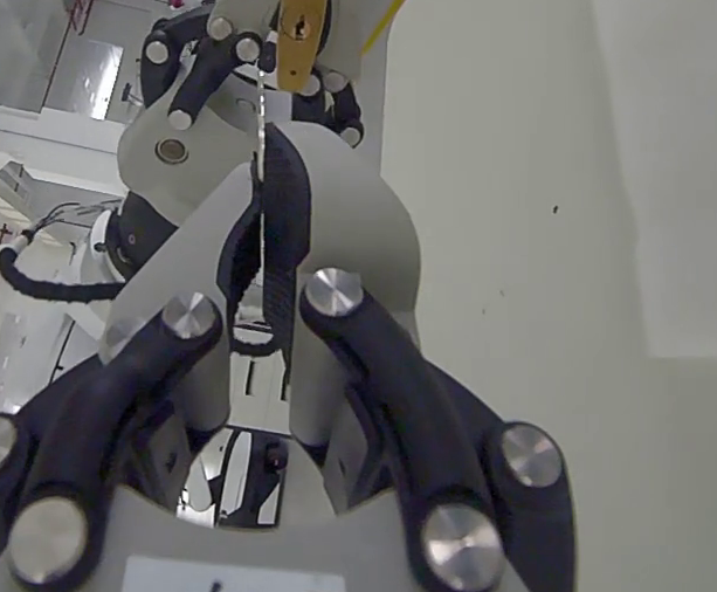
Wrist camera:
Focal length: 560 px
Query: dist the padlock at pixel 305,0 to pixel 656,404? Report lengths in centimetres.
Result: 21.3 centimetres.
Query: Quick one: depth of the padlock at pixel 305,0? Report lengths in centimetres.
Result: 14.0 centimetres.
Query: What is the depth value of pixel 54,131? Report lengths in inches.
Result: 149.0 inches.
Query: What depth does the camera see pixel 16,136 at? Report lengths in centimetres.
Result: 369.1 centimetres.
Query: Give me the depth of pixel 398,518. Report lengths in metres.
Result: 0.072 metres.
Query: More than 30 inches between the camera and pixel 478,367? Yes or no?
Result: No.
